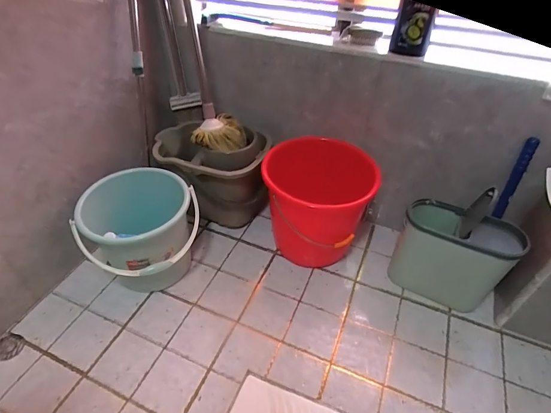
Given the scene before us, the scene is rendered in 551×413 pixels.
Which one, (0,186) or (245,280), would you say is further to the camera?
(245,280)

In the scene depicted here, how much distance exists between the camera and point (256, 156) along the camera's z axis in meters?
1.101

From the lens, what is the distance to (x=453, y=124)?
1.012 meters

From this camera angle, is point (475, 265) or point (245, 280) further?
point (245, 280)

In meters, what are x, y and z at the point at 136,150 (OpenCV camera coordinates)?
(-0.494, -0.199, 1.211)

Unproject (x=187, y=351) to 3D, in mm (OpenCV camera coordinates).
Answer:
(-248, 407, 957)

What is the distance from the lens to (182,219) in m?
0.996

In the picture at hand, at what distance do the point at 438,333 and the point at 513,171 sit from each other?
1.728 ft

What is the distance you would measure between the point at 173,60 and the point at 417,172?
0.924 meters

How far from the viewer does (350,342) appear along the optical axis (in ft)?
3.295

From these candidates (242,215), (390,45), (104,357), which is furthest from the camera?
(242,215)

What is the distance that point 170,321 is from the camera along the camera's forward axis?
1013 millimetres

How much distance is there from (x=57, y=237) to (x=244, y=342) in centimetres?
63.6

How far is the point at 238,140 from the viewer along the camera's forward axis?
3.661 ft

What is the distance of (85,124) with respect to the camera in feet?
3.440

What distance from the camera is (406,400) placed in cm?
88.9

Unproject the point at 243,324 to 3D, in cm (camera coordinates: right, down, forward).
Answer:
(-9.6, 35.4, 102.4)

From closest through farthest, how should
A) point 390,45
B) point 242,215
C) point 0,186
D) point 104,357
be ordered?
point 0,186, point 104,357, point 390,45, point 242,215

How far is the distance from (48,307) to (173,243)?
46.7cm

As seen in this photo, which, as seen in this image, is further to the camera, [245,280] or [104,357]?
[245,280]

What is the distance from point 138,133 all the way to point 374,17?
33.21 inches

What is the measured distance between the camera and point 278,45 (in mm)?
1083

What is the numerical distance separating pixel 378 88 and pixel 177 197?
26.89 inches
